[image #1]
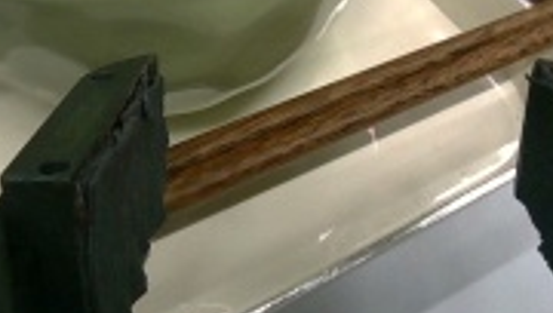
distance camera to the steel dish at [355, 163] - 15.7 cm
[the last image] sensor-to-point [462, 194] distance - 15.0 cm
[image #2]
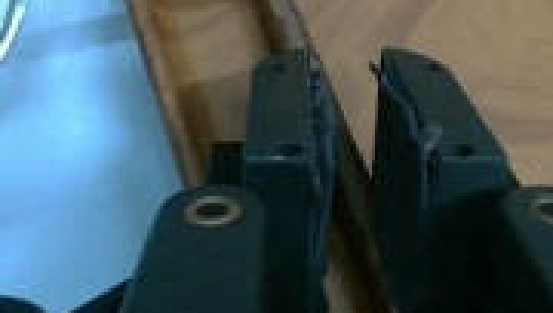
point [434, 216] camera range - 7.7 cm
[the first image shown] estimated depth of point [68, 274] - 7.1 cm
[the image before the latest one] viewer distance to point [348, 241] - 14.8 cm
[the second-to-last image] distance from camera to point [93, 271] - 7.2 cm
